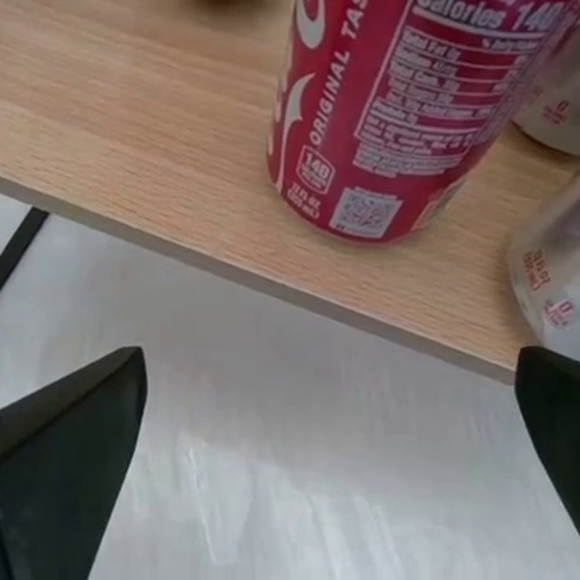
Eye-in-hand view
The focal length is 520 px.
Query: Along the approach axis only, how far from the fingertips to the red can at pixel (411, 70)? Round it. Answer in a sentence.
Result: Looking down the gripper's axis, the fingertips are behind the red can at pixel (411, 70) by 0.03 meters.
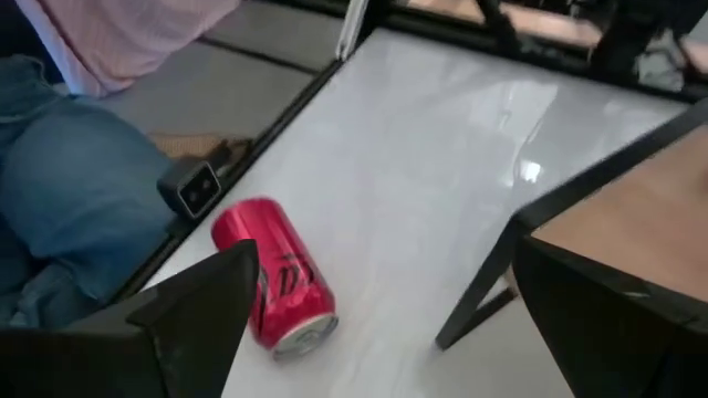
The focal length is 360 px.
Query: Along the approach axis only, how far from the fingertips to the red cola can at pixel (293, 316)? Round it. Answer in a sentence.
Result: Looking down the gripper's axis, the fingertips are behind the red cola can at pixel (293, 316) by 0.11 meters.
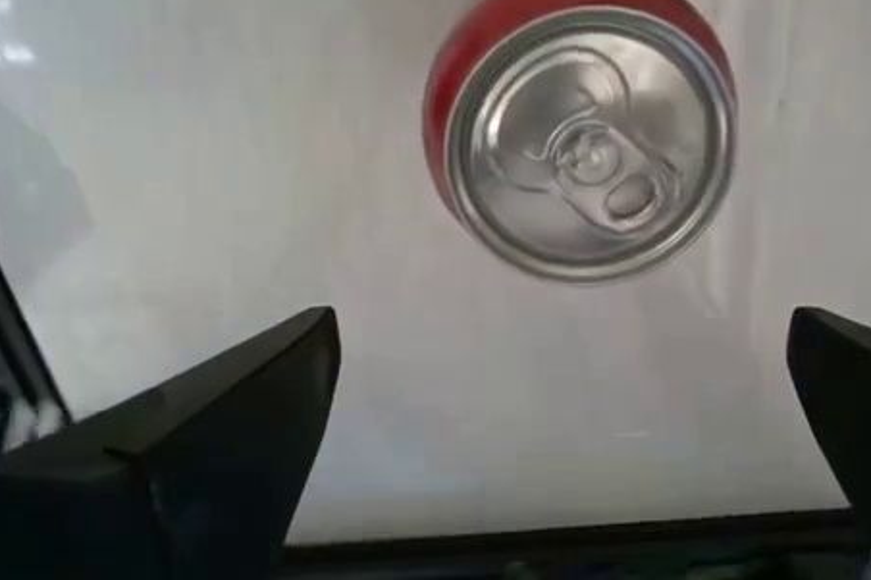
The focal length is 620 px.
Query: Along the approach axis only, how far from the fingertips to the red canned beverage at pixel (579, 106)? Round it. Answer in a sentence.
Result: Looking down the gripper's axis, the fingertips are behind the red canned beverage at pixel (579, 106) by 0.02 meters.
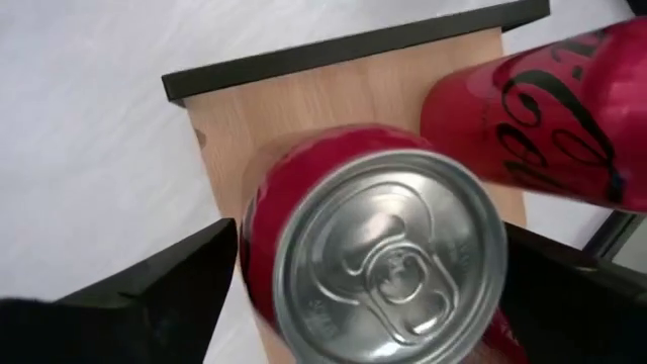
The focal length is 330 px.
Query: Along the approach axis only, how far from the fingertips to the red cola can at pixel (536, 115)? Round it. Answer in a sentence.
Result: Looking down the gripper's axis, the fingertips are behind the red cola can at pixel (536, 115) by 0.03 meters.
